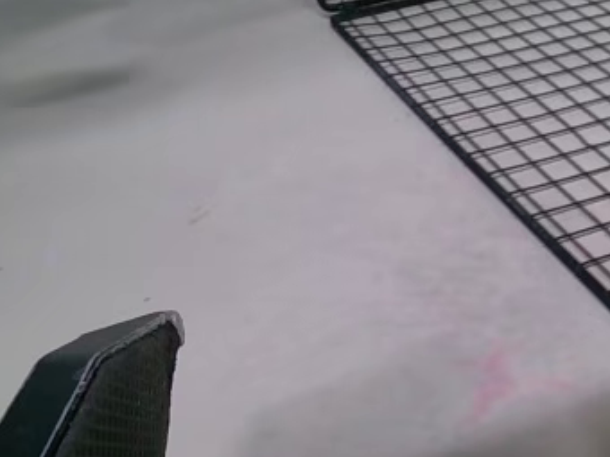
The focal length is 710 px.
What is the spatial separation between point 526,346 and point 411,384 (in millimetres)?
32

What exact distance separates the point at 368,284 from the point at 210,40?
17.2cm

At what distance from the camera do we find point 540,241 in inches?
8.14

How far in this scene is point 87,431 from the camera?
0.070 meters

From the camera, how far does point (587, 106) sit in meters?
0.264

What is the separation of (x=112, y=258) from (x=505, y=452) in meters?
0.126

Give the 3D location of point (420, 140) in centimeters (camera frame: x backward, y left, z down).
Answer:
(-25.4, -4.1, -3.1)

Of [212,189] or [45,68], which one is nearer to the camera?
[212,189]

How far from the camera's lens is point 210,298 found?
0.197 meters

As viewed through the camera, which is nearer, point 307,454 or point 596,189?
point 307,454

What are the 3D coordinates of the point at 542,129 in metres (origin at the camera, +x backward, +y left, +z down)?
(-0.254, -0.085, -0.035)

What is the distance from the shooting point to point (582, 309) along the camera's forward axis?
0.184 m

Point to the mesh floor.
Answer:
(592, 110)

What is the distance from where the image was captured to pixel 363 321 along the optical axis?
0.186m

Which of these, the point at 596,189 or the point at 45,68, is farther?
the point at 45,68

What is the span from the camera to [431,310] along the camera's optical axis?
18.7cm

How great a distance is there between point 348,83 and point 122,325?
211mm

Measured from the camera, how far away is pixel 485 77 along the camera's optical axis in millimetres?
286
